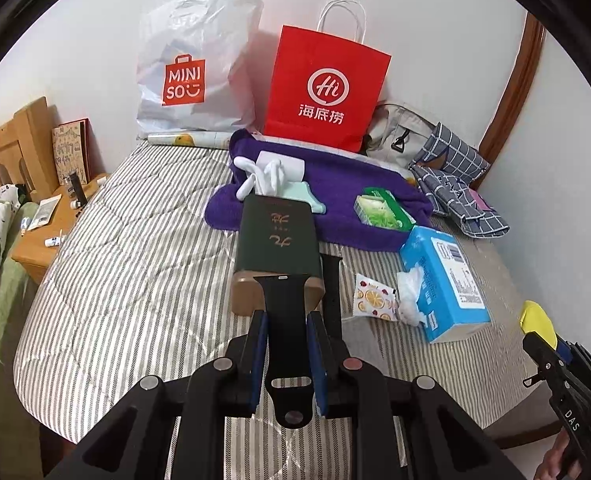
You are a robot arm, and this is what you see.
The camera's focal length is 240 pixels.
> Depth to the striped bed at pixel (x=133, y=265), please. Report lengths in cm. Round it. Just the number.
24
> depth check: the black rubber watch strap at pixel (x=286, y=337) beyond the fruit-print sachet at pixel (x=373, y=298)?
no
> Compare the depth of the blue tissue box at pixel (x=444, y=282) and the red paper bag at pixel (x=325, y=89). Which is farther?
red paper bag
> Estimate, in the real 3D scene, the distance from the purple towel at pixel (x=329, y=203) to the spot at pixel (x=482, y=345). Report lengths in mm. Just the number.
346
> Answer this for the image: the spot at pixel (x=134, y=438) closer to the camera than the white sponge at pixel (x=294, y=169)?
yes
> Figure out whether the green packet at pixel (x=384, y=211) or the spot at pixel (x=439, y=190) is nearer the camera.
green packet at pixel (x=384, y=211)
